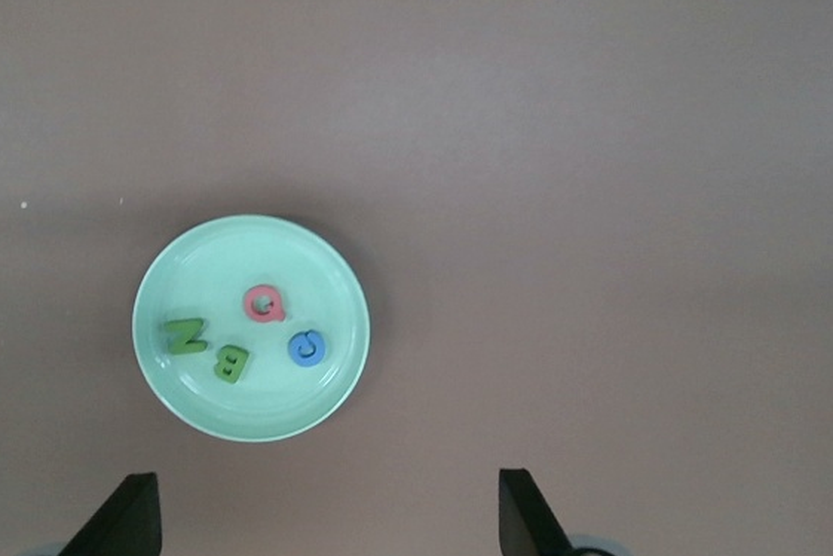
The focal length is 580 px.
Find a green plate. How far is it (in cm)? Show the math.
Position in the image: (253, 321)
Opposite edges: (132, 328), (368, 328)
Size in pixels = 368 - 132 = 236 px
Actual size ≈ 19.8 cm
Distance from the camera = focal length * actual size / size in pixels = 580 * 19.8 / 236 = 48.7 cm
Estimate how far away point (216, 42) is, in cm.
46.1
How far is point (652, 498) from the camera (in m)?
0.552
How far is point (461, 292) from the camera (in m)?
0.507
